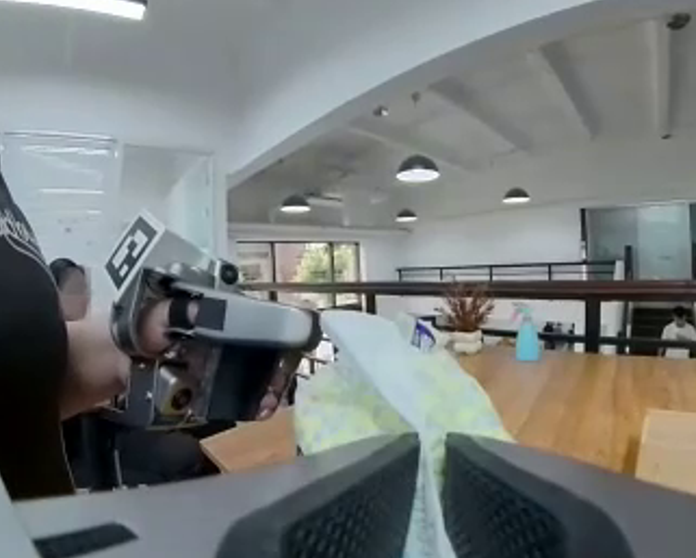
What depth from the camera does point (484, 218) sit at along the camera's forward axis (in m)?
7.59

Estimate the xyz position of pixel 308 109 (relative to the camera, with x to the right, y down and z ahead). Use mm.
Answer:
(-397, -1507, 2803)

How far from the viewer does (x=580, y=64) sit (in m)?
3.60

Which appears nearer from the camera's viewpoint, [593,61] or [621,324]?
[593,61]

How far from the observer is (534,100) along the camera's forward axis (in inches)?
186.11

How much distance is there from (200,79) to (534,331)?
4672 millimetres

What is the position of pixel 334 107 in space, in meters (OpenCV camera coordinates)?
(-0.148, -1.376, 2.502)

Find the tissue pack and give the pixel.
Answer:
(384,394)

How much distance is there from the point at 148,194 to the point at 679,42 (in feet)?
23.08

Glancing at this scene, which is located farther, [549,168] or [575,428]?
[549,168]

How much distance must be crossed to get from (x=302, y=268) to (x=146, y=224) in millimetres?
7496

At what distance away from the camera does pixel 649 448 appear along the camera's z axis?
39.0cm

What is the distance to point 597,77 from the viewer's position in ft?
12.36

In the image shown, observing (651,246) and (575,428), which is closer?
(575,428)

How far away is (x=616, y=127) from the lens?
5.03 metres

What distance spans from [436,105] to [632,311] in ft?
19.72

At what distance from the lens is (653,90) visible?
3.44 m

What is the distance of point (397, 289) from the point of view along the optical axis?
6.907ft
